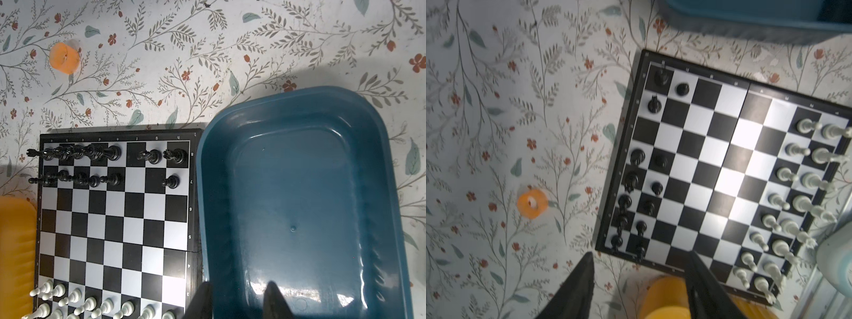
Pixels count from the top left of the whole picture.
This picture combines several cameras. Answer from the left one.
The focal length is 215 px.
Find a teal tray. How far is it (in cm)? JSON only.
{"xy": [308, 200], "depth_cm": 23.9}
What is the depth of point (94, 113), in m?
0.332
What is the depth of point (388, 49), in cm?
22.4
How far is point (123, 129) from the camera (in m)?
0.316
